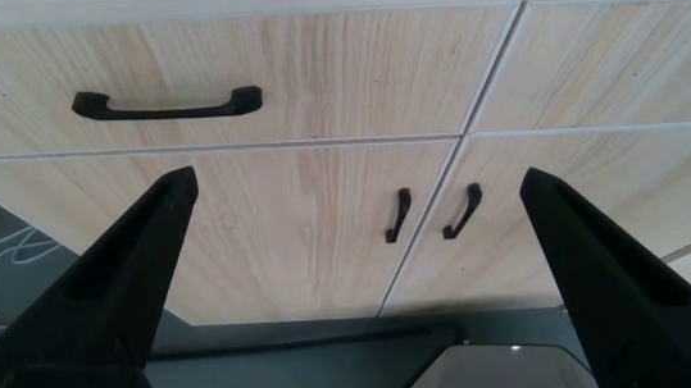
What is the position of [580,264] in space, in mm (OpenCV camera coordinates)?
(55, 17, 102)

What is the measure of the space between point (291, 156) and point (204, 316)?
1.983 feet

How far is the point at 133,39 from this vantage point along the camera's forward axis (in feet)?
0.81

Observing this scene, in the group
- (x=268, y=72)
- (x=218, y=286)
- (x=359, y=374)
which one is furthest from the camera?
(x=359, y=374)

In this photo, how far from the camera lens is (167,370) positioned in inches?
36.26

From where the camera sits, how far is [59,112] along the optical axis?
0.974 ft

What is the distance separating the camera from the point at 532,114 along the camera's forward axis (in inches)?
13.31

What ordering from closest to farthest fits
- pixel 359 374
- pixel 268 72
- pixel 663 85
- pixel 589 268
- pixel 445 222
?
pixel 589 268 → pixel 268 72 → pixel 663 85 → pixel 445 222 → pixel 359 374

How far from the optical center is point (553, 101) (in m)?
0.33

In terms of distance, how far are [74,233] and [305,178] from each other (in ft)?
0.92

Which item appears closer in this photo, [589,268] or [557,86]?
[589,268]

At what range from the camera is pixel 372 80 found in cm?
29.1

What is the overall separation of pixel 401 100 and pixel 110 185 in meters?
0.28

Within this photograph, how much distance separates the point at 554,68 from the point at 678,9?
0.07 m

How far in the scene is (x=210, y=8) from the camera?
0.23 meters

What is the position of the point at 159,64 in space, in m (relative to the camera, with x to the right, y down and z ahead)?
(-0.118, -0.082, 0.265)

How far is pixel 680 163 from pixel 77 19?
51.9 centimetres

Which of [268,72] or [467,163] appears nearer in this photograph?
[268,72]

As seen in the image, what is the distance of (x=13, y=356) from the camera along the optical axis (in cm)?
6.6

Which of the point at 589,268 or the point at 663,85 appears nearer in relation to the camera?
the point at 589,268

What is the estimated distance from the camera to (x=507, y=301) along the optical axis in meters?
0.90

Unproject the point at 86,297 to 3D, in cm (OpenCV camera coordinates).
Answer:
(-5.0, 2.0, 8.1)

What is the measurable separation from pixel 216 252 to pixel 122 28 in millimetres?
355
